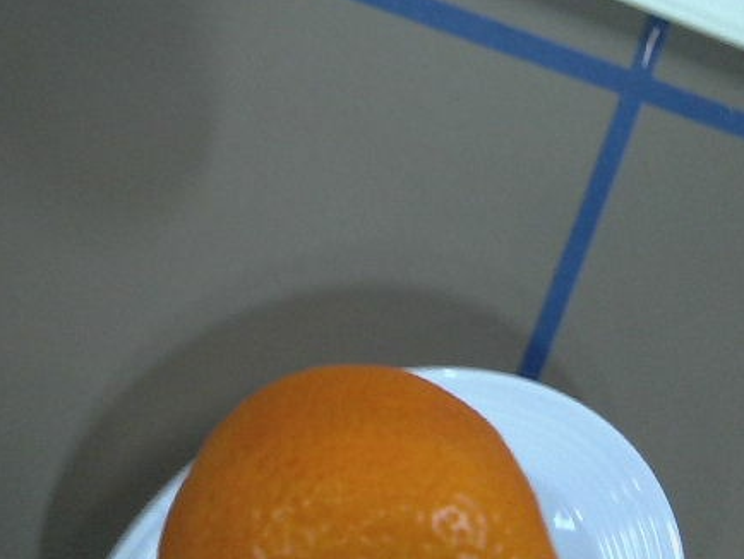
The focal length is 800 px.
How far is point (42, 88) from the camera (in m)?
0.251
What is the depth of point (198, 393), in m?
0.274
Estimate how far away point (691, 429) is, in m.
0.323
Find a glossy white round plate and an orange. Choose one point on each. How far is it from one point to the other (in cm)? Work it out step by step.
Glossy white round plate: at (609, 516), depth ≈ 27.9 cm
Orange: at (350, 475), depth ≈ 14.0 cm
Offset across the image ≈ 12.0 cm
Depth offset = 27.9 - 14.0 = 13.9 cm
Straight-line distance = √(offset across the image² + depth offset²) = √(12.0² + 13.9²) = 18.4 cm
